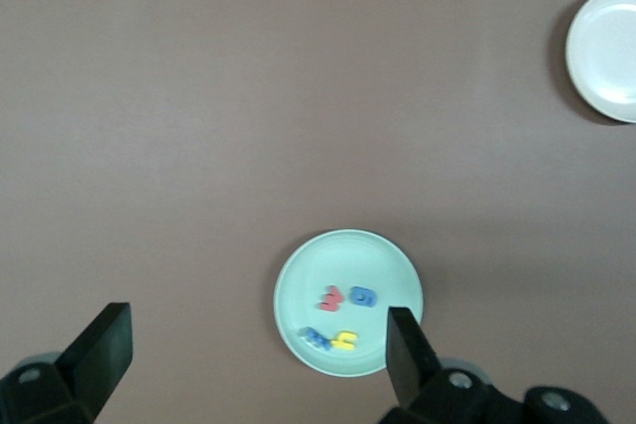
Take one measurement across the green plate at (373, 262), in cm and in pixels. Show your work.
Actual span ≈ 19.8 cm
Opposite edges: (300, 358), (392, 243)
Apparent span = √((392 - 300)² + (358 - 243)²) = 147 px
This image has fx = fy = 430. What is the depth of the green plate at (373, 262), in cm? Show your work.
Distance = focal length · actual span / apparent span = 430 · 19.8 / 147 = 57.9 cm
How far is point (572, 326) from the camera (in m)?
0.616
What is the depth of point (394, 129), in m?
0.615
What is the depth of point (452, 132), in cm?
61.7
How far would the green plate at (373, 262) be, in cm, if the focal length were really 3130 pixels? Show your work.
Distance = focal length · actual span / apparent span = 3130 · 19.8 / 147 = 421.6 cm
